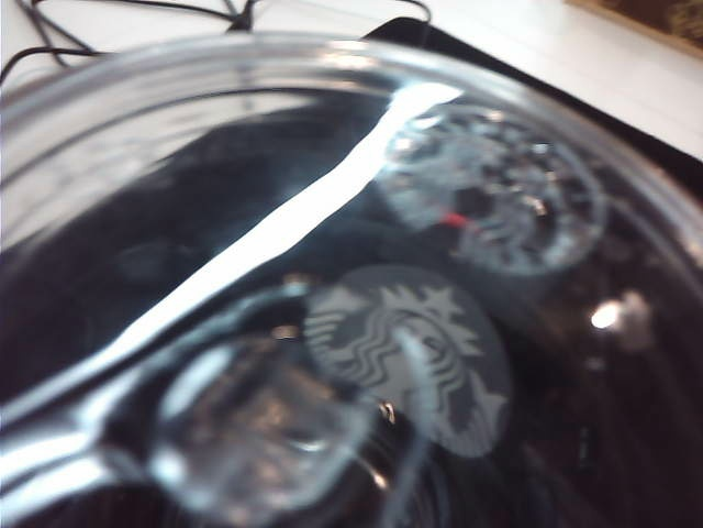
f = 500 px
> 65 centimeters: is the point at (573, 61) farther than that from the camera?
No.
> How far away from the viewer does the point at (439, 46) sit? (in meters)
0.32
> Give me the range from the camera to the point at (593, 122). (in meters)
0.30
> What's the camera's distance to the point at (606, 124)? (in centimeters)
30
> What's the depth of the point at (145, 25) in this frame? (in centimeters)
29
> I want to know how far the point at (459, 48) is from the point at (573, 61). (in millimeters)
87
